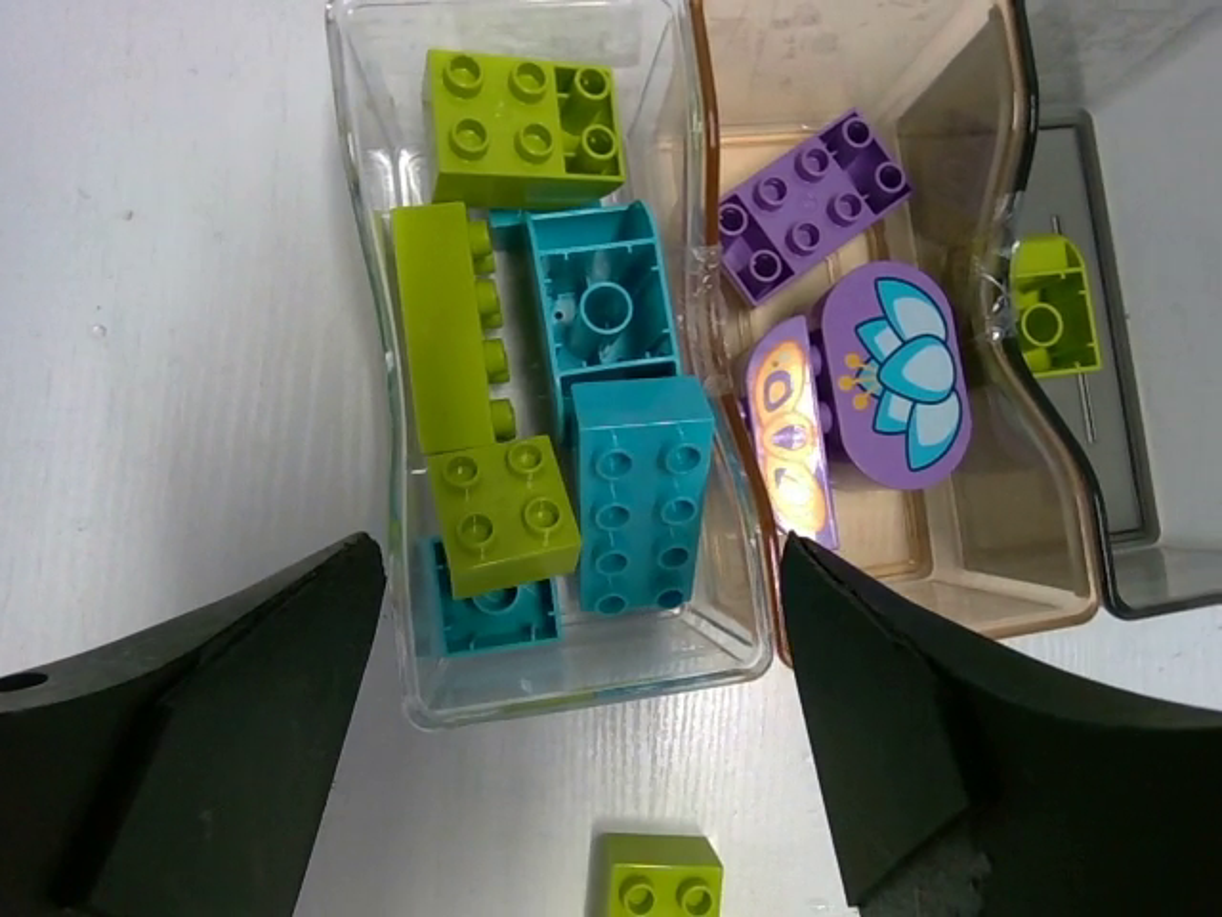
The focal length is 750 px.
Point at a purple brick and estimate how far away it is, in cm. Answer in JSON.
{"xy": [837, 182], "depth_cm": 21.7}
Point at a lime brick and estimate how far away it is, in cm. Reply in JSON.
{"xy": [447, 304], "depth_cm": 18.8}
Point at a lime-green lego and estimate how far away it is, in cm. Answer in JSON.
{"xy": [527, 134], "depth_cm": 18.4}
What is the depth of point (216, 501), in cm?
21.2
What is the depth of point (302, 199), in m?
0.219
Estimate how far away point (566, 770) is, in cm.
22.1
